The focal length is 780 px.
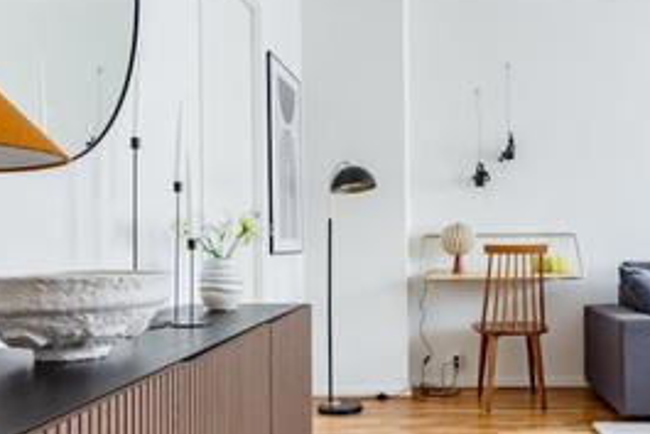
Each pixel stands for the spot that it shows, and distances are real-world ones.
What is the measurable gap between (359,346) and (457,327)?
0.65 meters

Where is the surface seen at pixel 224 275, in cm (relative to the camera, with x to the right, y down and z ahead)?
(-27, 17, 228)

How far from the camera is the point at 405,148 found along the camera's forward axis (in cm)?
473

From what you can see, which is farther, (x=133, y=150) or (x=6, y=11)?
(x=133, y=150)

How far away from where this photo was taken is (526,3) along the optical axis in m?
4.85

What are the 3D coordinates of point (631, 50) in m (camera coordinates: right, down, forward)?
(1.97, -1.07, 4.74)

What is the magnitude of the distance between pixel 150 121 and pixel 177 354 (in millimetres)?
1057

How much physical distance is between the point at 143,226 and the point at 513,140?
3125 mm

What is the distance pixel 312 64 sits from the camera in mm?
4812

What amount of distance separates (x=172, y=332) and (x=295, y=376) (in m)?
0.58

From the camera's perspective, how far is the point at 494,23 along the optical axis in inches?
192

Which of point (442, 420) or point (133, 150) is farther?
point (442, 420)

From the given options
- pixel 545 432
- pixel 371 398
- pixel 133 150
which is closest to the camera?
pixel 133 150

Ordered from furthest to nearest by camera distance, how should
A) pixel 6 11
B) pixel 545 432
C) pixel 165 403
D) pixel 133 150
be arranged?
pixel 545 432 → pixel 133 150 → pixel 6 11 → pixel 165 403

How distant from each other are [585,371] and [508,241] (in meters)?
0.95

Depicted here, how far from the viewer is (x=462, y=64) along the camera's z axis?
4.90 metres

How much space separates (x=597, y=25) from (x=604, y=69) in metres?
0.29

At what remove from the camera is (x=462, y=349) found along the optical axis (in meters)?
4.80

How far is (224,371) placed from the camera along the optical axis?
5.15ft

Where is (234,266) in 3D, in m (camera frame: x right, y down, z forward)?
(-0.25, 0.14, 2.32)

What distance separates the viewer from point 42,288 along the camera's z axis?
1289mm

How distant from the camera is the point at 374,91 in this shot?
4763mm
